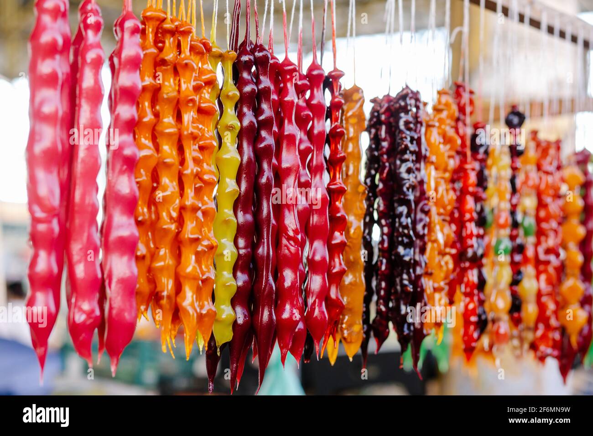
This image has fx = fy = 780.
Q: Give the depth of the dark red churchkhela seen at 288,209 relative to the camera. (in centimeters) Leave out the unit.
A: 67.3
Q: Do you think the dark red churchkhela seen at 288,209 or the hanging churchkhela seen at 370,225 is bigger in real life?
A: dark red churchkhela
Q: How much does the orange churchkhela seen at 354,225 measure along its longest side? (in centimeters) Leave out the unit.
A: 24.9
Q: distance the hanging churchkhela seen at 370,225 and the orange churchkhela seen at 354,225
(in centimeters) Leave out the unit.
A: 2.8
